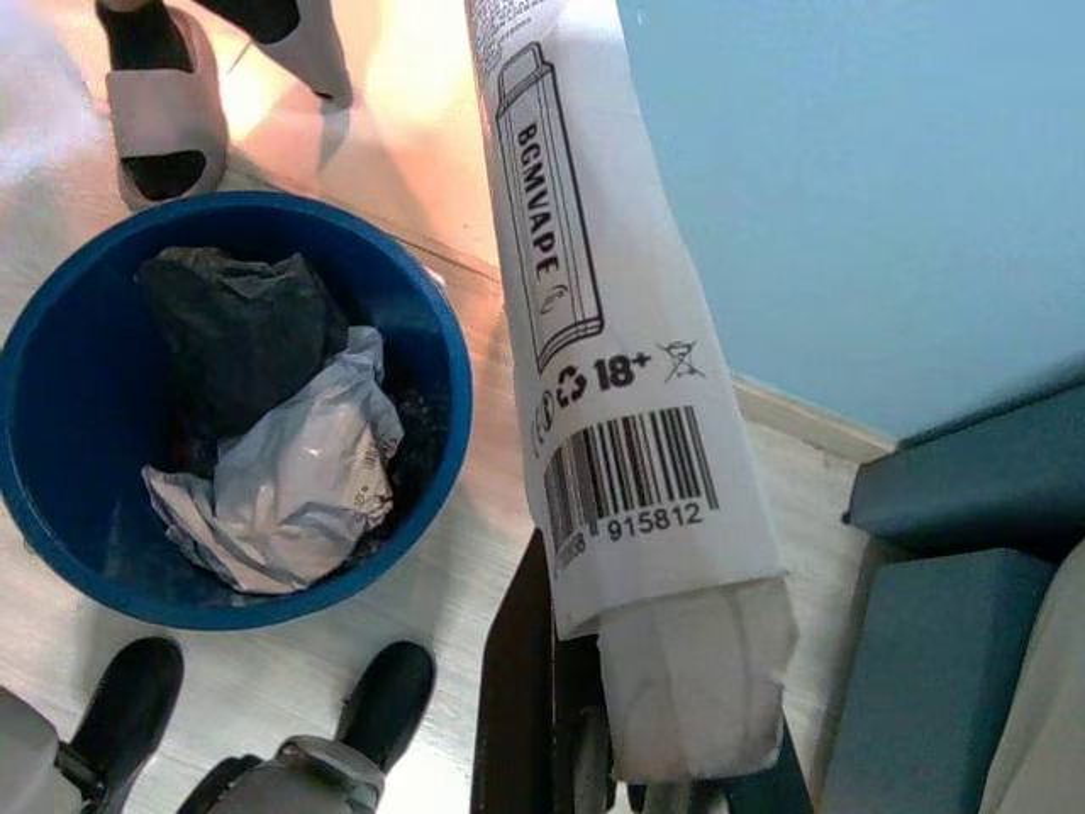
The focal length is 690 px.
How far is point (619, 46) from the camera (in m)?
0.096
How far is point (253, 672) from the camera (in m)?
0.626
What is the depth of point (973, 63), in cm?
34.2
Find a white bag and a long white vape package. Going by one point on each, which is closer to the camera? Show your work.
White bag: at (299, 490), depth ≈ 53.7 cm
Long white vape package: at (646, 501), depth ≈ 6.2 cm
Compare the depths: 6.2 < 53.7
Closer to the camera: long white vape package
